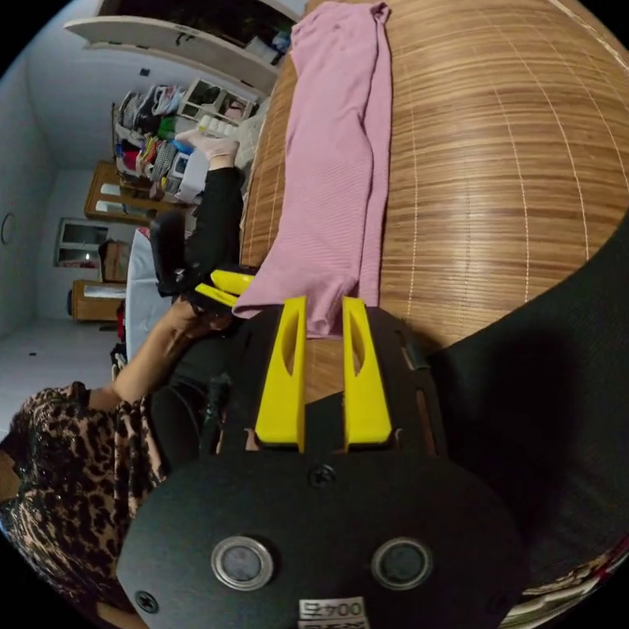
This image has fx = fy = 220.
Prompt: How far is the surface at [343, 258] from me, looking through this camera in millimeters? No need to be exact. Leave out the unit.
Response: 274

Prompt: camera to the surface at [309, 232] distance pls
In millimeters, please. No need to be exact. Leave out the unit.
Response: 313

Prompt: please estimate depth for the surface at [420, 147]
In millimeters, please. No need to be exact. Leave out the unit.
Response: 200

